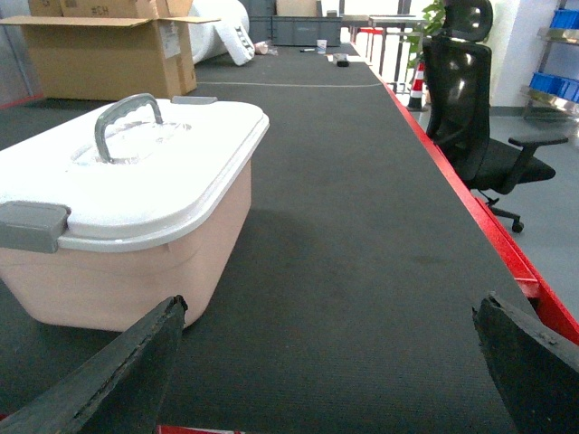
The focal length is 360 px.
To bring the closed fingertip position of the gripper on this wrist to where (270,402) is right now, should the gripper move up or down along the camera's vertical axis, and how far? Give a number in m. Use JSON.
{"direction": "down", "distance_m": 0.134}

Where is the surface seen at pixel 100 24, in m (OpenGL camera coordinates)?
(-0.552, 0.568, -1.023)

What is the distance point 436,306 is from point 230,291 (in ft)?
0.771

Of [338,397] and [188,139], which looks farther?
[188,139]

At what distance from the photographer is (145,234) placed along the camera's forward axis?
0.256 metres

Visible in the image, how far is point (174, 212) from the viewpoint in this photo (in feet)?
0.863

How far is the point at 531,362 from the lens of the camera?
3.09 inches

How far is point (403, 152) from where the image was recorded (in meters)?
0.843

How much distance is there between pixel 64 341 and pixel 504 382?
0.399 meters

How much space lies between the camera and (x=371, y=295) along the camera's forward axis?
0.420 m

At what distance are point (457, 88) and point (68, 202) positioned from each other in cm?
168.4

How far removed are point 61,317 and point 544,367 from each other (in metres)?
0.398

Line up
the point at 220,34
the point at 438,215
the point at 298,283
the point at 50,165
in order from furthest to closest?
1. the point at 220,34
2. the point at 438,215
3. the point at 298,283
4. the point at 50,165

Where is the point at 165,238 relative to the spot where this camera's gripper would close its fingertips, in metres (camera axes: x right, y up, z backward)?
(-0.102, 0.013, -0.159)

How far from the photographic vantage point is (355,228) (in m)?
0.549

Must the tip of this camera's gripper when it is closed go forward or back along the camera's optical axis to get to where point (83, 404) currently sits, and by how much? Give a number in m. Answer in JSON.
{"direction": "back", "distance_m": 0.037}

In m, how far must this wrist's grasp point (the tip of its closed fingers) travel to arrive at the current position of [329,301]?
0.318

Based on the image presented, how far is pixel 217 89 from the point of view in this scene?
1.412m

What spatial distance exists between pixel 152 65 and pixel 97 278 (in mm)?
1059

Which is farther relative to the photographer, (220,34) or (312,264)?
(220,34)

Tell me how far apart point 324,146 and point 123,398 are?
834mm

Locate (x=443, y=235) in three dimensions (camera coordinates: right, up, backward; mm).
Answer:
(218, -16, -532)

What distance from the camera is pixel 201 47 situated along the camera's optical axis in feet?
6.012

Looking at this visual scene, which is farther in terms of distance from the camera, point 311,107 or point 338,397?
point 311,107

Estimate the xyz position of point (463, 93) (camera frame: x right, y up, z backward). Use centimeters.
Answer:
(72.7, 56.6, -155.4)

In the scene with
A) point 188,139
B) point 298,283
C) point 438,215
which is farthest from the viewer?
point 438,215

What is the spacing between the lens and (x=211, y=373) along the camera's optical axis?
336 mm
